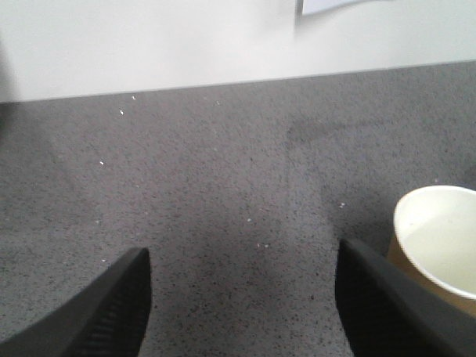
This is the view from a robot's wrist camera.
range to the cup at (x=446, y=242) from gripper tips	10.3 inches
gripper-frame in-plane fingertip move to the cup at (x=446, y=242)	6.7 inches right, 3.9 inches down
